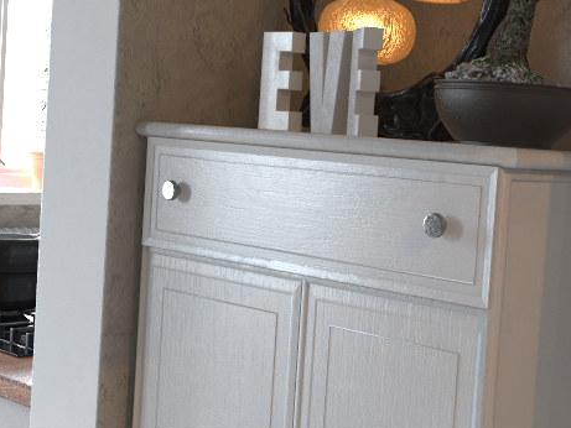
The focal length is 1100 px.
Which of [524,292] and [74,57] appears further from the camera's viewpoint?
[74,57]

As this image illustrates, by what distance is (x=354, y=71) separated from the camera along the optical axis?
4.67ft

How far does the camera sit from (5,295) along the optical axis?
7.55ft

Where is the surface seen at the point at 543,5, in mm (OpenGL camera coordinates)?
(385, 314, -1609)

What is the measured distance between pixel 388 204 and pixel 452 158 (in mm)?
112

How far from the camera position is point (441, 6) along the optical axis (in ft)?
5.74

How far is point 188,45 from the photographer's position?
5.49ft

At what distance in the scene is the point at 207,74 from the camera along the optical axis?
5.58 ft

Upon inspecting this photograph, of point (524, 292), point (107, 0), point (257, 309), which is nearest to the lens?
point (524, 292)

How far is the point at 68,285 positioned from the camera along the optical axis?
1.68 meters

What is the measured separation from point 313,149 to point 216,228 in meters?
0.21

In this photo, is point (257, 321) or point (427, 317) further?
point (257, 321)

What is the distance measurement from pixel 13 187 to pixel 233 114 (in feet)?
13.8

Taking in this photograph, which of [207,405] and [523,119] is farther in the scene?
[207,405]

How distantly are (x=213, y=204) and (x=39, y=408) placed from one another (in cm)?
48

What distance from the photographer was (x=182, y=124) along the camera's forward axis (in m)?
1.55

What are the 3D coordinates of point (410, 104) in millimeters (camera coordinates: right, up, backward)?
(175, 154, -1532)

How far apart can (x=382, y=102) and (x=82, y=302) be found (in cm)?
53

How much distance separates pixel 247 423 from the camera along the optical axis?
1470 mm

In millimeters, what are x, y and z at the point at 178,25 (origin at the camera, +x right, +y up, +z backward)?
(-155, 280, -1656)

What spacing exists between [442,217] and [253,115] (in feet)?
2.06

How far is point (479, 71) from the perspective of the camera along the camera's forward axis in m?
1.32

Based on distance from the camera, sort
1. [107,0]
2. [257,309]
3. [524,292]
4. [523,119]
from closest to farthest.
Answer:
[524,292] → [523,119] → [257,309] → [107,0]
